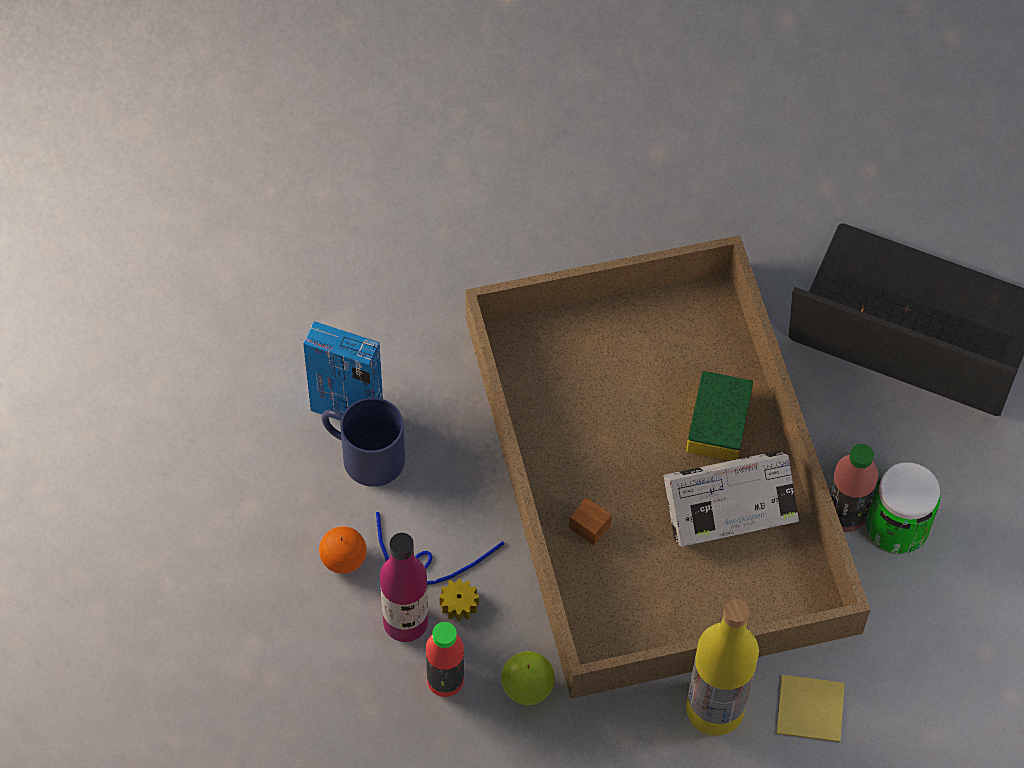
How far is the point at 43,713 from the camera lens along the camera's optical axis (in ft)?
10.53

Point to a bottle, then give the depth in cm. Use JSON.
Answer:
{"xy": [723, 672], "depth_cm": 304.3}

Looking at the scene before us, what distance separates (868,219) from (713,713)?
2.795 feet

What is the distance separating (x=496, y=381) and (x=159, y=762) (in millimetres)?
684

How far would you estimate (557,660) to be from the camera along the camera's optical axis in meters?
3.26

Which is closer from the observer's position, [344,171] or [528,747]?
[528,747]

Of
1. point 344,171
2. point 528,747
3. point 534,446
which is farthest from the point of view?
point 344,171

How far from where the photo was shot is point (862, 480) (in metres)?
3.25

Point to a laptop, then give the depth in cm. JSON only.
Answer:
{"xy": [919, 306], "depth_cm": 352.8}

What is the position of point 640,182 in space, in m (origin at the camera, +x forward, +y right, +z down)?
(3.644, 0.189, -0.297)

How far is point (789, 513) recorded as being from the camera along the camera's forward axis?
10.914 feet

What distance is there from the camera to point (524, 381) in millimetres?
3467

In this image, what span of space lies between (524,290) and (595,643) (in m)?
0.52

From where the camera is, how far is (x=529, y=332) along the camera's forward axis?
138.10 inches

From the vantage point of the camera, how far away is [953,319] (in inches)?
138.49

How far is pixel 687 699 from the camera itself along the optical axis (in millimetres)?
3209

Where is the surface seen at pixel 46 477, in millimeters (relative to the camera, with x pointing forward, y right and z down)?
(3383, -636, 128)

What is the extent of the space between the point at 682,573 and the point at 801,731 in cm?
26.9

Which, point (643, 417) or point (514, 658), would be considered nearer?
point (514, 658)
